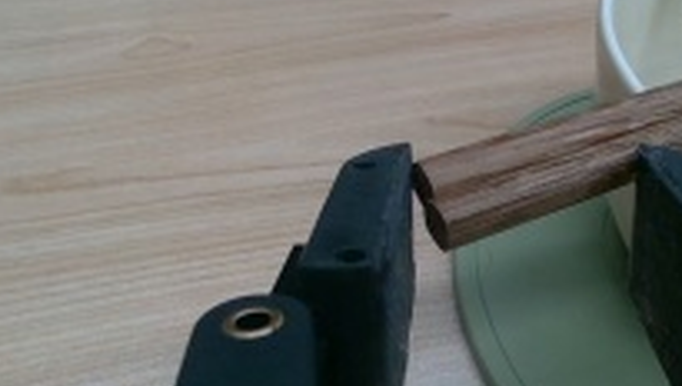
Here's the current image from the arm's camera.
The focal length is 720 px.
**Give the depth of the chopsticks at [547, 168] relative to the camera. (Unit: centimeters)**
9.5 cm

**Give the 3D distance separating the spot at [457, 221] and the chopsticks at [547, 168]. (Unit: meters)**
0.015 m

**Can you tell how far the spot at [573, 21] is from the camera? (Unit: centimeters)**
26.2 cm

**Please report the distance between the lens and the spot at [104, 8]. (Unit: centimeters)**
26.7 cm

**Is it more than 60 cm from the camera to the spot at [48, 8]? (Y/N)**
N

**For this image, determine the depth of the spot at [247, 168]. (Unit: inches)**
8.2 in

